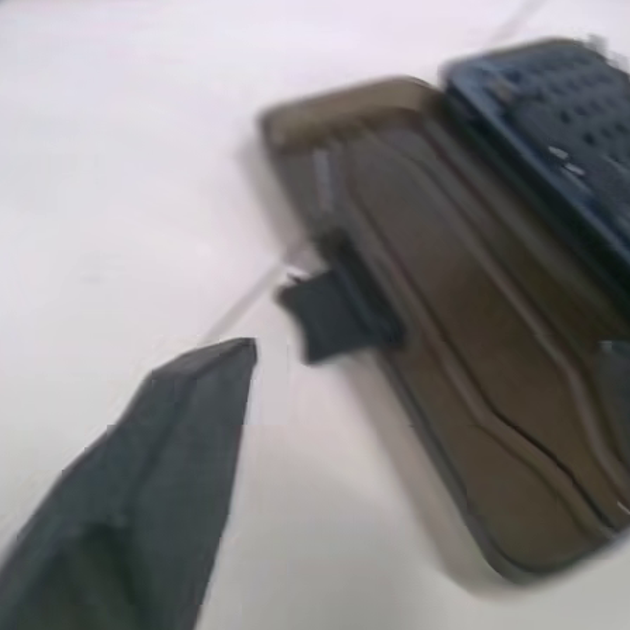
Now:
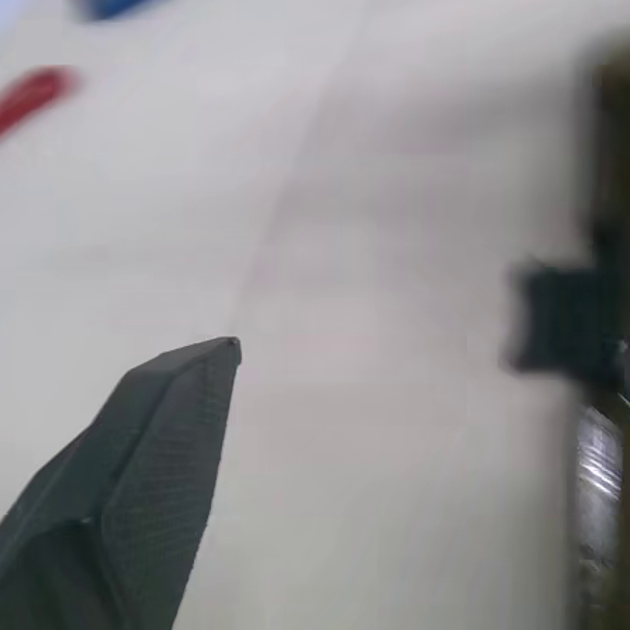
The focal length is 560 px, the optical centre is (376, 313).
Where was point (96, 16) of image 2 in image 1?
out of view
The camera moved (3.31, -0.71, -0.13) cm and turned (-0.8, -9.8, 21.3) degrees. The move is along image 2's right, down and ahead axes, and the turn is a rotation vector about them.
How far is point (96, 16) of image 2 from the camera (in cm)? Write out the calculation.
Same point in image 1: out of view, so can't triangulate
Depth by eye ~ 41.4 cm
